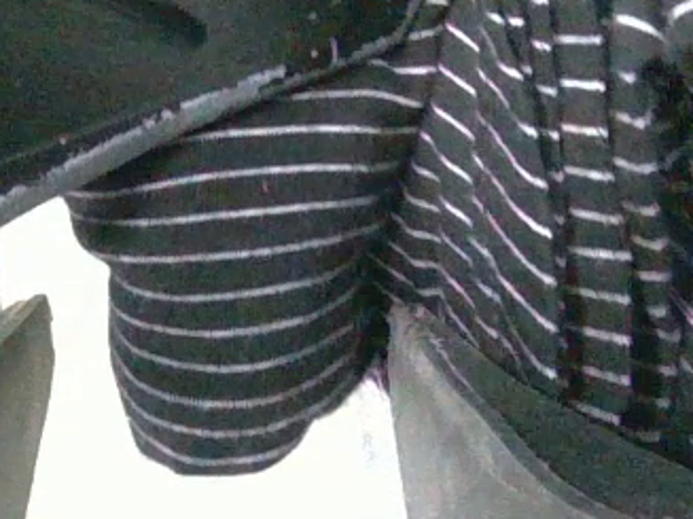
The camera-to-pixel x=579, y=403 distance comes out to 11.7 centimetres.
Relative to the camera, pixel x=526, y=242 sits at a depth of 11.2 centimetres.
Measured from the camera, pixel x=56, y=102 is 9.8 centimetres away.
